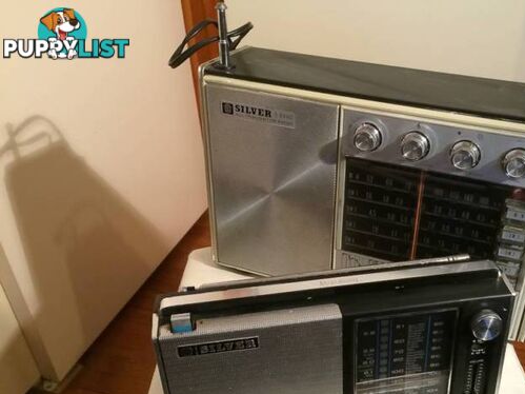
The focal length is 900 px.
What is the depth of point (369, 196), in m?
0.775
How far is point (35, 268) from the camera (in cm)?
105.8
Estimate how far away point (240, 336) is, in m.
0.637
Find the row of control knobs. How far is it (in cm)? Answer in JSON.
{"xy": [457, 153], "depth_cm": 72.0}
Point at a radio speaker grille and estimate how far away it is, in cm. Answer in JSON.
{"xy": [257, 380], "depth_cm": 65.8}
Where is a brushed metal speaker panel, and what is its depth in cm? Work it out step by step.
Position in the image: (273, 180)
Endpoints: (258, 92), (283, 273)
Size in the image = sqrt((283 - 258)^2 + (273 - 92)^2) = 183 px
Real size ≈ 16.2 cm
Distance = focal length * real size / size in the image = 900 * 16.2 / 183 = 79.7 cm
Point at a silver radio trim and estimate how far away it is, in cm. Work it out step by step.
Position in the image: (332, 279)
Endpoints: (159, 304), (493, 263)
Size in the image = sqrt((493 - 159)^2 + (304 - 263)^2) = 337 px
Real size ≈ 25.0 cm
Distance = focal length * real size / size in the image = 900 * 25.0 / 337 = 66.8 cm
